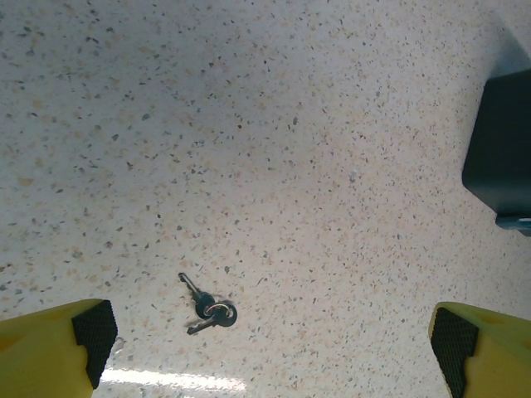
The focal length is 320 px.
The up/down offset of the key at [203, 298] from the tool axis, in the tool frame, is 61 mm down.
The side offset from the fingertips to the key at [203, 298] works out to 38 mm left.
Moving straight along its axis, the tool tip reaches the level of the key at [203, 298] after 69 mm.
